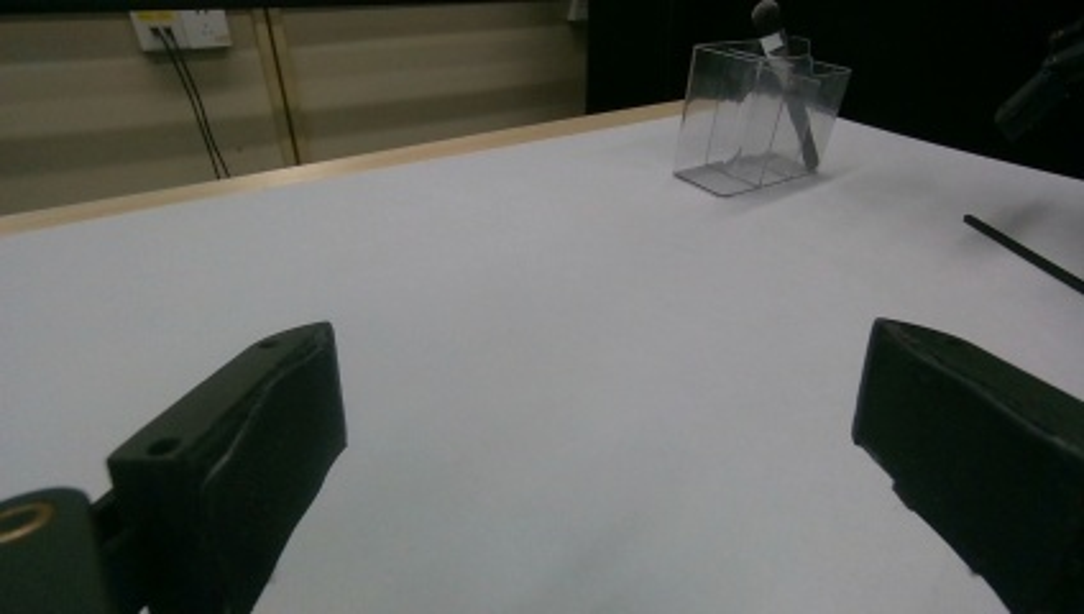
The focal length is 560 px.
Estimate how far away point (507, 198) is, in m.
0.409
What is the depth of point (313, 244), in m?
0.339
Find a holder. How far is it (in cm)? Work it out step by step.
Position in the image: (763, 101)
Endpoints: (750, 187), (773, 56)
Size in pixels = √((773 - 750)² + (187 - 56)²) = 133 px
Actual size ≈ 9.6 cm
Depth = focal length × actual size / size in pixels = 560 × 9.6 / 133 = 40.4 cm
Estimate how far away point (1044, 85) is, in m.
0.357
